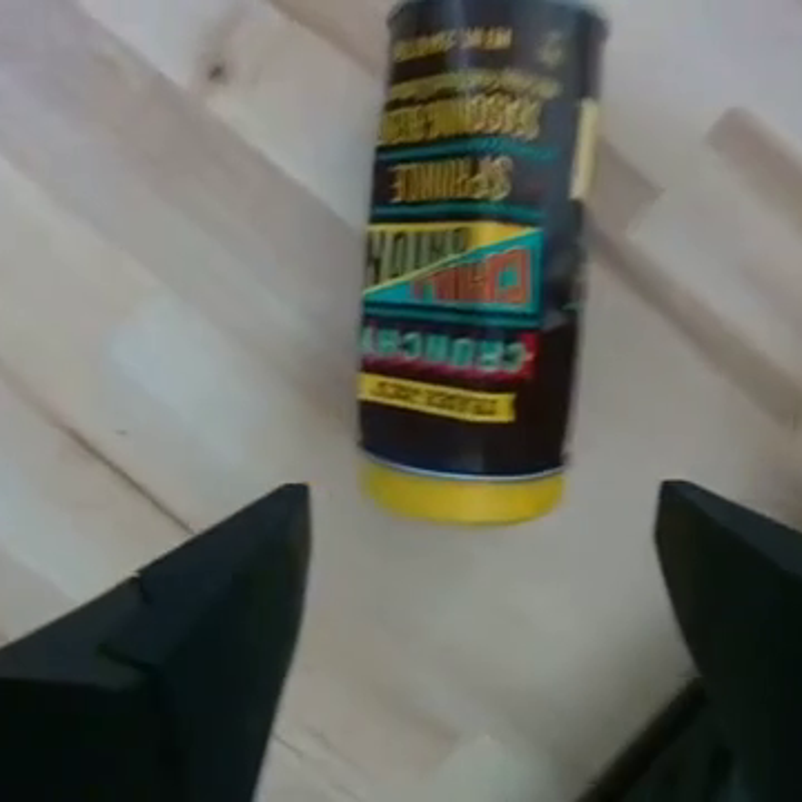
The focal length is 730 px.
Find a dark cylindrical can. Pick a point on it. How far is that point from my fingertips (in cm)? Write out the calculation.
Where the fingertips would meet: at (503, 522), depth: about 10.9 cm
Dark cylindrical can: at (471, 246), depth: about 14.9 cm
Ahead = object depth - fingertip depth = 14.9 - 10.9 = 4.0 cm
Right of the fingertips: about -0.3 cm
Down from the fingertips: about -5.0 cm
Total distance = sqrt(ahead^2 + right^2 + down^2) = sqrt(4.0^2 + (-0.3)^2 + (-5.0)^2) = 6.4 cm
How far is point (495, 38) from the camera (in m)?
0.140
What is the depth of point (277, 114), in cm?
19.1
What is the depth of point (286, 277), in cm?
19.7
